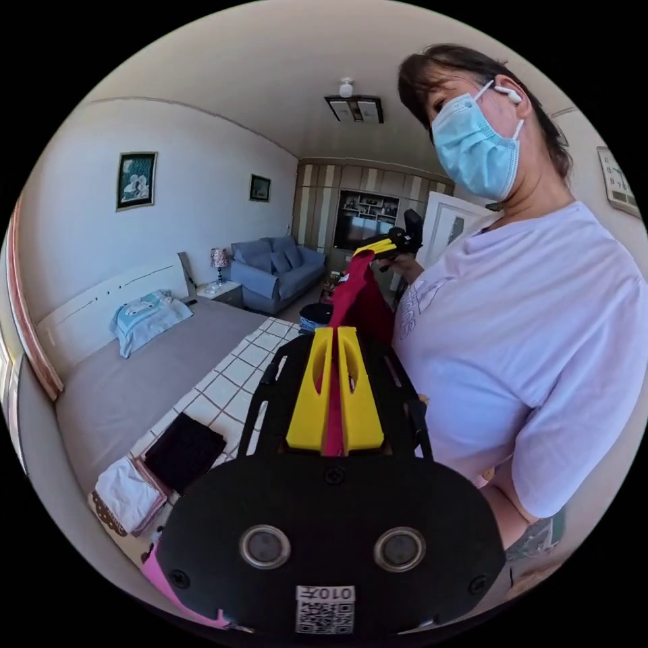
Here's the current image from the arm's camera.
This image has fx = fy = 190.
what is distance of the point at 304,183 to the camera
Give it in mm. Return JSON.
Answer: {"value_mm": 3600}
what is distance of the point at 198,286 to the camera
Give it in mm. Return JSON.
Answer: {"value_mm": 2149}
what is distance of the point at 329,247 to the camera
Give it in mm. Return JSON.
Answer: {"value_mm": 4198}
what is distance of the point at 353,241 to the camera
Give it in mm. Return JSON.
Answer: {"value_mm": 4006}
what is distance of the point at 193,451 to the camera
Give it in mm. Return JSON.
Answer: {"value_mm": 552}
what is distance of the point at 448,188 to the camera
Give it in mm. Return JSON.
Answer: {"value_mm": 2899}
